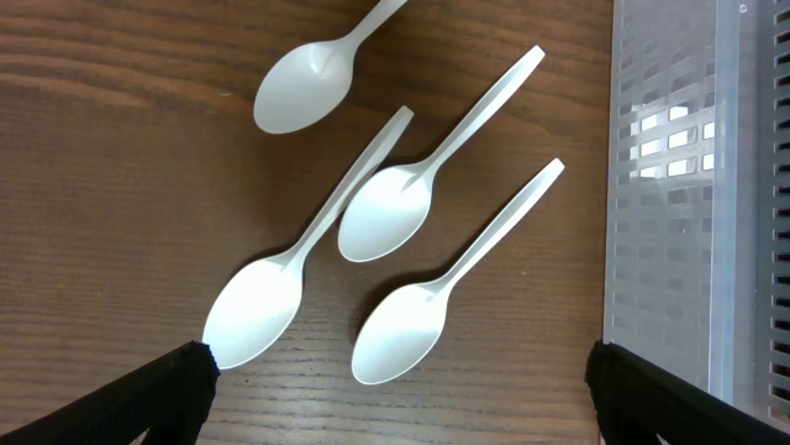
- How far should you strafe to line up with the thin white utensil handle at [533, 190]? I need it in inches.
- right 3.2 in
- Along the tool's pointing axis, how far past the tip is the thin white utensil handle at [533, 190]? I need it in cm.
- 14.9 cm
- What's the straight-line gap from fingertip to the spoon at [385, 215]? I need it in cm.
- 12.2 cm
